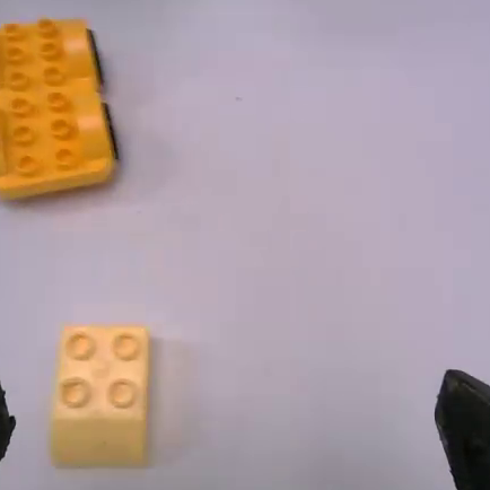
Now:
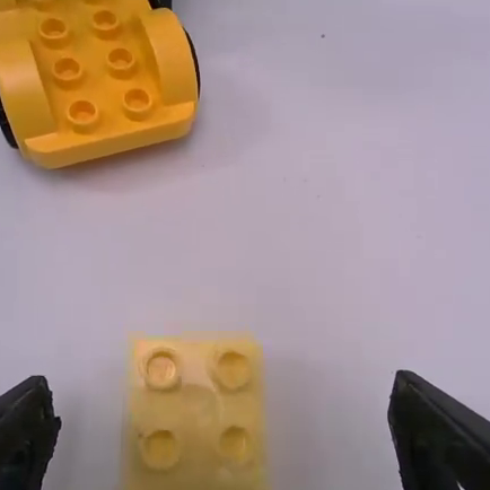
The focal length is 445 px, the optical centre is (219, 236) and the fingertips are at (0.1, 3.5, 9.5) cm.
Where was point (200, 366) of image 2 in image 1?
[105, 344]
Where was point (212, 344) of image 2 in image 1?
[114, 330]
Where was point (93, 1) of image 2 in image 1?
[54, 85]
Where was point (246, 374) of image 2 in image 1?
[133, 348]
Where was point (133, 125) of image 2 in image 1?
[62, 173]
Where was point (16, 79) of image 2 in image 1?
out of view
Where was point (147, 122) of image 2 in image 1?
[71, 171]
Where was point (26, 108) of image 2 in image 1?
out of view
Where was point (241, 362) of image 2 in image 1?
[130, 341]
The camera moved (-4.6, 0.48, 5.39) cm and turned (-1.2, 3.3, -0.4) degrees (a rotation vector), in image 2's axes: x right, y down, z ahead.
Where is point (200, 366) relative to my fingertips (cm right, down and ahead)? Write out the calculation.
Same point in image 1: (105, 344)
Lens distortion: small
Corrected for the turn = (105, 344) rotated by (1.2, -3.3, 0.4) degrees = (77, 335)
Parallax in x = 77 − 200 = -123 px
Pixels from centre = 77 − 219 = -142 px
Depth = (focal length × move right − pixels from centre × move ahead) / parallax = (445 × (-4.6) − (-142) × 5.39) / (-123) = (-2047 − (-765.38)) / (-123) = -1281.62 / (-123) = 10.4 cm
Right of the camera = (x − centre x) × depth / focal length = (200 − 219) × 10.4 / 445 = -0.4 cm
Down from the camera = (y − centre y) × depth / focal length = (366 − 236) × 10.4 / 445 = 3.0 cm
Offset = (right, down, depth) − fingertips = (-0.4, 3.0, 10.4) − (0.1, 3.5, 9.5) = (-0.5, -0.5, 0.9) cm
Would closing now pinch that exact spot? maybe
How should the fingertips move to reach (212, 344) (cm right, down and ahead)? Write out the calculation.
Same point in image 1: (114, 330)
Lens distortion: small
Corrected for the turn = (114, 330) rotated by (1.2, -3.3, 0.4) degrees = (86, 321)
Parallax in x = 86 − 212 = -126 px
Pixels from centre = 86 − 219 = -133 px
Depth = (focal length × move right − pixels from centre × move ahead) / parallax = (445 × (-4.6) − (-133) × 5.39) / (-126) = (-2047 − (-716.87)) / (-126) = -1330.13 / (-126) = 10.6 cm
Right of the camera = (x − centre x) × depth / focal length = (212 − 219) × 10.6 / 445 = -0.2 cm
Down from the camera = (y − centre y) × depth / focal length = (344 − 236) × 10.6 / 445 = 2.6 cm
Offset = (right, down, depth) − fingertips = (-0.2, 2.6, 10.6) − (0.1, 3.5, 9.5) = (-0.3, -0.9, 1.1) cm
Would closing now pinch that exact spot? maybe
